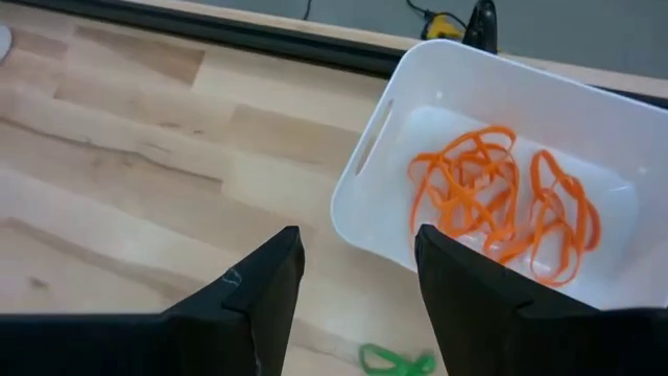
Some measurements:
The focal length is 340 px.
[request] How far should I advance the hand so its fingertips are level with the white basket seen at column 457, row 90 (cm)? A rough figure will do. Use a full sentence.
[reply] For the fingertips to be even with the white basket seen at column 457, row 90, the arm must advance 16 cm.
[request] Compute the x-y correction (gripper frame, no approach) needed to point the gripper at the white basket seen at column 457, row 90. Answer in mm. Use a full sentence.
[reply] To line the gripper up with the white basket seen at column 457, row 90 in its own frame, it should move 81 mm to the right and 34 mm up.
